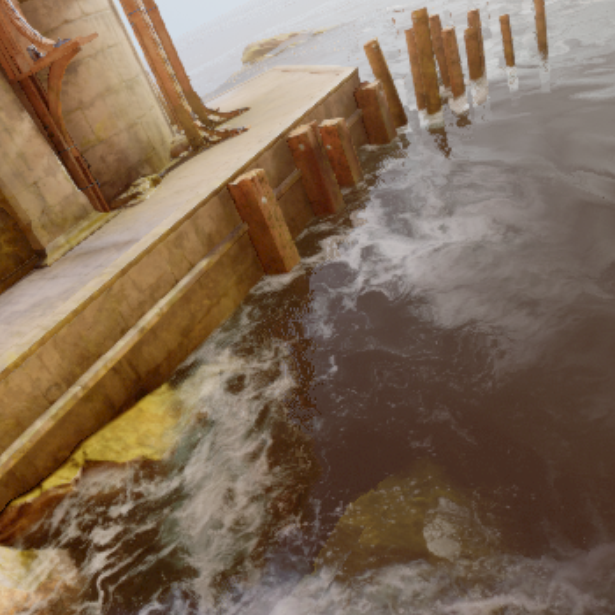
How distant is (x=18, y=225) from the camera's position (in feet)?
24.6

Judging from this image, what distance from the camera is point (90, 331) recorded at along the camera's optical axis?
579 cm

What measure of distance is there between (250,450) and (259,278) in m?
2.72

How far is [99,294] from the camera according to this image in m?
5.88

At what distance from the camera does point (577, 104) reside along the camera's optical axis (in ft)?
39.7

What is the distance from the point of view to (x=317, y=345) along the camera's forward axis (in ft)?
26.3

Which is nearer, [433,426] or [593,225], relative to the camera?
[433,426]

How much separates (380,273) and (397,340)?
1879 millimetres

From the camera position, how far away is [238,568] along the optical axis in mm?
5298

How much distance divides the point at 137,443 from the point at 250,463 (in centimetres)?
140

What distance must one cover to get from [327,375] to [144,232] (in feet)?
9.79

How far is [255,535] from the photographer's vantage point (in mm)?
5567

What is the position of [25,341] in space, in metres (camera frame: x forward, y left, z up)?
(5.20, 2.81, -0.34)

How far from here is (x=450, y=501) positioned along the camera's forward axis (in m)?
4.76

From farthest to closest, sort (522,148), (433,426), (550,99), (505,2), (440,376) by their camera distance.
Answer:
(505,2) → (550,99) → (522,148) → (440,376) → (433,426)

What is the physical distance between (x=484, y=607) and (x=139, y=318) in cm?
435

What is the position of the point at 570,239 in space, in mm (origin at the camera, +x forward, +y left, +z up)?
(8147, -3375, 900)

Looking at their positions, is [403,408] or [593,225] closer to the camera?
[403,408]

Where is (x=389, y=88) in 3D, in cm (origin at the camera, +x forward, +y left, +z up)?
(1146, -151, 430)

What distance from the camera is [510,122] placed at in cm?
1264

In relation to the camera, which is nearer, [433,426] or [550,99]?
[433,426]

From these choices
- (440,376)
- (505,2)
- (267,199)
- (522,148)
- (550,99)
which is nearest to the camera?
(440,376)

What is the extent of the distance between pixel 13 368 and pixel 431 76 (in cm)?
955
